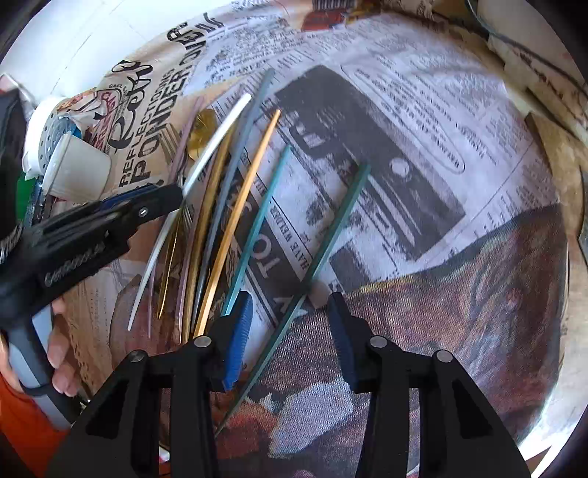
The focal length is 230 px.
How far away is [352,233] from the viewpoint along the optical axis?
129mm

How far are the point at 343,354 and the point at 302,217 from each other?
0.281ft

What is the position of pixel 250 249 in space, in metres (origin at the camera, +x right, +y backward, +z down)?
(-0.024, -0.144, 0.004)

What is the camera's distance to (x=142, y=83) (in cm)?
27.9

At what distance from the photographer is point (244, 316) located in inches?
4.00

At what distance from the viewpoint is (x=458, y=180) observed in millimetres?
112

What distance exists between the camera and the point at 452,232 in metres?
0.110

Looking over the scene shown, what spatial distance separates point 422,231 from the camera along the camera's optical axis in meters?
0.116

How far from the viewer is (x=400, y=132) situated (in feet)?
0.421

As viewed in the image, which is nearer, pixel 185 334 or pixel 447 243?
pixel 447 243

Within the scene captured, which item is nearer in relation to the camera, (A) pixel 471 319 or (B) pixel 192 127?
(A) pixel 471 319

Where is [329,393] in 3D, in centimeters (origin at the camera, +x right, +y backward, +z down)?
(2.6, -11.6, 9.3)

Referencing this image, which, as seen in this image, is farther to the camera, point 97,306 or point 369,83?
point 97,306

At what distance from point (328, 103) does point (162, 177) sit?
164 millimetres

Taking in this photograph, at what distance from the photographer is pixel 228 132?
166 mm

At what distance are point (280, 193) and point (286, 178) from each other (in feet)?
0.036

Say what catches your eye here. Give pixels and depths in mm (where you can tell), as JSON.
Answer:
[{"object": "white cup", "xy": [79, 171]}, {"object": "blue container", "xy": [76, 131]}, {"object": "teal chopstick", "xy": [257, 228], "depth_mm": 145}]

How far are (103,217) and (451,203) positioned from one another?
188 millimetres
